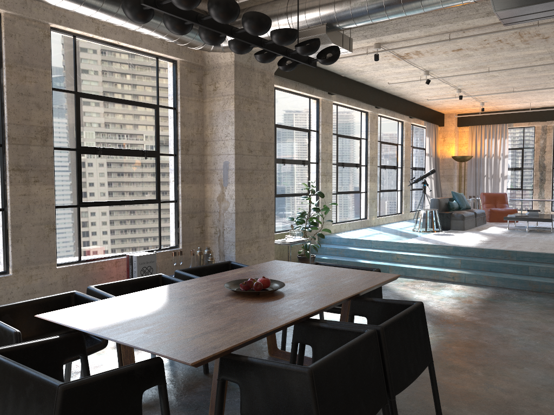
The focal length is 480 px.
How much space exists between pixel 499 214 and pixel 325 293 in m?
10.5

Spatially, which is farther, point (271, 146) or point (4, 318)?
point (271, 146)

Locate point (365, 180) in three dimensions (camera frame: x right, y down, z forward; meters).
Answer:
(2.09, -0.63, 11.31)

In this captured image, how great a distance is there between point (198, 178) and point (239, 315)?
13.7ft

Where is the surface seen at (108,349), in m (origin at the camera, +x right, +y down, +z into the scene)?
(-1.54, 1.30, 4.39)

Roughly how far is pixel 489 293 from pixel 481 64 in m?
4.45

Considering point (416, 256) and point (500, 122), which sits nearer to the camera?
point (416, 256)

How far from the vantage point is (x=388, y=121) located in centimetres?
1230

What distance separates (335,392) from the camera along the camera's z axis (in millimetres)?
2183

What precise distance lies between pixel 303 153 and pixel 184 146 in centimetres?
310

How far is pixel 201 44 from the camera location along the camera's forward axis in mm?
5855

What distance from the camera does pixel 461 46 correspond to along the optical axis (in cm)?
756

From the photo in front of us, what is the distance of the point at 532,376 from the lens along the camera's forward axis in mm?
3768

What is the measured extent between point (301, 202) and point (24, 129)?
5263 mm

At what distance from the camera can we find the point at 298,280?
379cm

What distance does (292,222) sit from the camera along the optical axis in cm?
887

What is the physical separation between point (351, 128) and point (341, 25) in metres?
5.64

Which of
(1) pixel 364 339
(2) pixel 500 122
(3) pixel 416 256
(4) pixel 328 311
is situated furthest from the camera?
(2) pixel 500 122

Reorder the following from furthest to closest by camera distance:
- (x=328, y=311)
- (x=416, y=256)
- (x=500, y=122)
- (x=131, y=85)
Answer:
1. (x=500, y=122)
2. (x=416, y=256)
3. (x=131, y=85)
4. (x=328, y=311)

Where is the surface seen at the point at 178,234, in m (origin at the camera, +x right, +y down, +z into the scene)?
(-1.35, 0.37, 6.54)

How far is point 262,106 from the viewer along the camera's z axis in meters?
6.95

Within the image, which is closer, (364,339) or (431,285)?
(364,339)

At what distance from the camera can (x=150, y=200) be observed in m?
6.15
